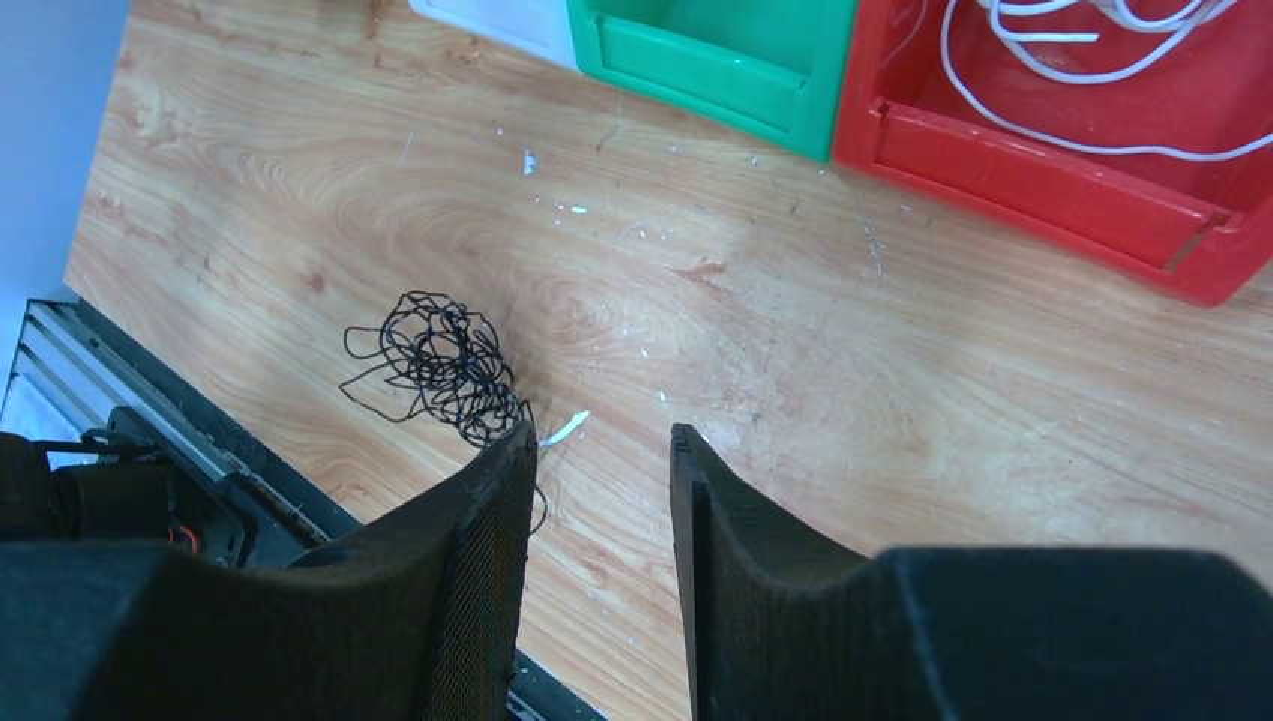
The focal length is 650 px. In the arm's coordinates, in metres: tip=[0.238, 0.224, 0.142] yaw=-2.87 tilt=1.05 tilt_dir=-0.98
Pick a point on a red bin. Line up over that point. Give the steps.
Red bin: at (1155, 214)
Where the gripper would land: (768, 433)
Offset right in the picture: about 0.122 m
Offset up in the picture: about 0.061 m
Picture right, in the arm's axes = (cos(yaw), sin(yaw)) = (cos(-2.87), sin(-2.87)) = (-0.963, -0.268)
Picture up, in the arm's axes = (-sin(yaw), cos(yaw)) = (0.268, -0.963)
Move = offset right * picture right + offset up * picture up = 0.122 * (-0.963, -0.268) + 0.061 * (0.268, -0.963) = (-0.101, -0.091) m
Target = tip + move = (0.238, 0.224) + (-0.101, -0.091) = (0.137, 0.133) m
Length of the move = sqrt((-0.101)^2 + (-0.091)^2) = 0.136 m
Lined up before the move (within 0.02 m)? 0.136 >= 0.02, so no
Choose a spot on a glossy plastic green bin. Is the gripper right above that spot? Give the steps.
Glossy plastic green bin: at (736, 59)
Where the gripper would land: (768, 433)
Offset right in the picture: about 0.006 m (measured parallel to the ground, though from here the point appears left of the landing spot)
Offset up in the picture: about 0.134 m
Picture right, in the arm's axes = (cos(yaw), sin(yaw)) = (cos(-2.87), sin(-2.87)) = (-0.963, -0.268)
Picture up, in the arm's axes = (-sin(yaw), cos(yaw)) = (0.268, -0.963)
Move = offset right * picture right + offset up * picture up = 0.006 * (-0.963, -0.268) + 0.134 * (0.268, -0.963) = (0.030, -0.131) m
Target = tip + move = (0.238, 0.224) + (0.030, -0.131) = (0.268, 0.093) m
Length of the move = sqrt(0.030^2 + (-0.131)^2) = 0.134 m
Lined up (within 0.02 m)? 0.134 >= 0.02, so no
